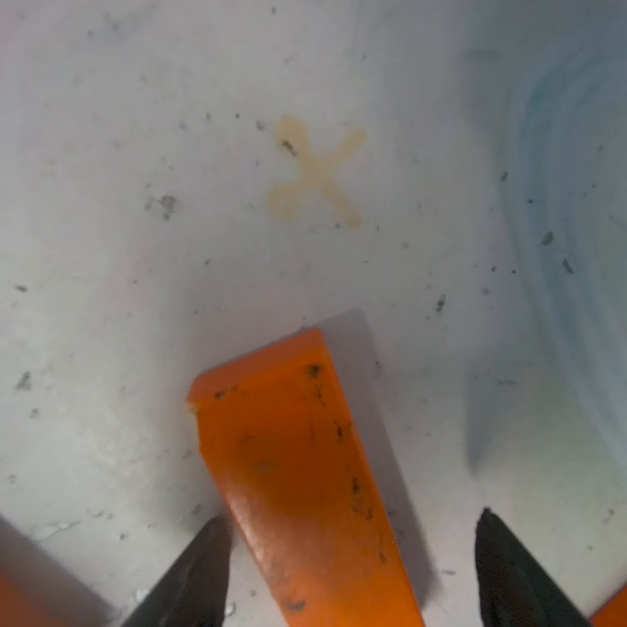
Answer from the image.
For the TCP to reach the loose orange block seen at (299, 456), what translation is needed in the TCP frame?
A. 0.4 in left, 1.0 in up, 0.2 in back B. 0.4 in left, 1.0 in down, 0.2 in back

A.

